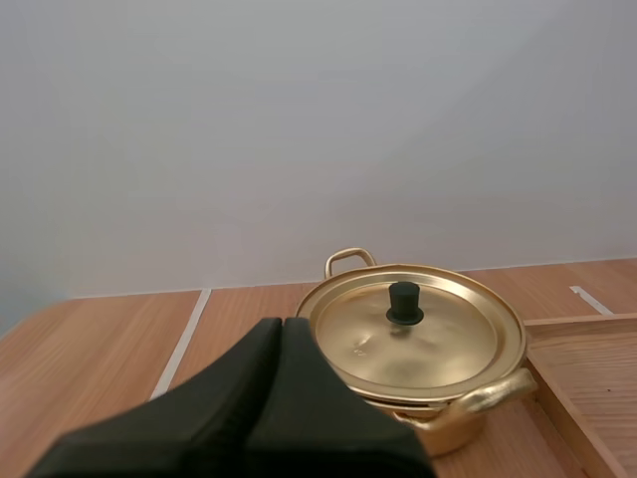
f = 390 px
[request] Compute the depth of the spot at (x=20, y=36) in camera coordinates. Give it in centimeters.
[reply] 39.0
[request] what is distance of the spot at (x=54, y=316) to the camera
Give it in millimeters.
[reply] 478
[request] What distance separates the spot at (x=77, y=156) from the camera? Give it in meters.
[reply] 0.439
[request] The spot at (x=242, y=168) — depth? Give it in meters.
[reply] 0.451
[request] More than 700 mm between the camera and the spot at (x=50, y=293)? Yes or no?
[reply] no
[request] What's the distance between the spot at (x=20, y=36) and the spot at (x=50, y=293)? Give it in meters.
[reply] 0.307
